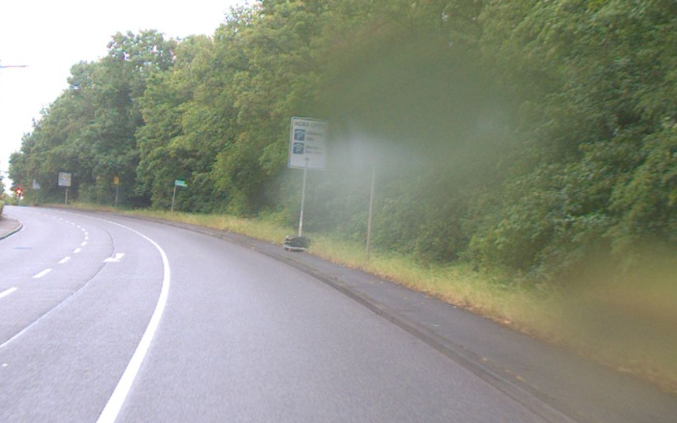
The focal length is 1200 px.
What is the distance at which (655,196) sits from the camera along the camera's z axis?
17.0 m

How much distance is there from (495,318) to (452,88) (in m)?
14.3

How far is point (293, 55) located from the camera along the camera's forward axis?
2047 inches

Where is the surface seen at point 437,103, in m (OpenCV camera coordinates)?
(2.32, -2.42, 28.25)

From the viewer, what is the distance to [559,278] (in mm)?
22472

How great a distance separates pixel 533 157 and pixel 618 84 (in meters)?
2.05

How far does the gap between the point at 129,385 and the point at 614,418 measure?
13.4 ft

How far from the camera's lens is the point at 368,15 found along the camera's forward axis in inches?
1359

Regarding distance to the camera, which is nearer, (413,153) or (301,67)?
(413,153)

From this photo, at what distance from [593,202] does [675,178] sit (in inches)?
113

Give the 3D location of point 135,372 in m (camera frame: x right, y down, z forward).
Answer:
(-1.89, 1.42, 11.04)

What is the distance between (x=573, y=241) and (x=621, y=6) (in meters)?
5.28

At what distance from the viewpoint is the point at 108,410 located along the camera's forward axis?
8.97 metres

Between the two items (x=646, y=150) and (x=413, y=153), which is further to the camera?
(x=413, y=153)

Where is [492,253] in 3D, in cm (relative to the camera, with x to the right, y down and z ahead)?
(302, 79, 2359)

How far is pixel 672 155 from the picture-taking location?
1620 cm

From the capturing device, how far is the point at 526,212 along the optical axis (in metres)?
22.8

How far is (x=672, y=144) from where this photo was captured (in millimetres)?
17043

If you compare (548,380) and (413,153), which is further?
(413,153)

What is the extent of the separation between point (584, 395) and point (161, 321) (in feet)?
25.2

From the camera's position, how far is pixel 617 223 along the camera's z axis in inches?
767

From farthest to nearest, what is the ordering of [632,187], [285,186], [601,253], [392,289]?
[285,186]
[392,289]
[601,253]
[632,187]

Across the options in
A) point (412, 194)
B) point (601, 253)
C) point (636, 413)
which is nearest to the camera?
point (636, 413)
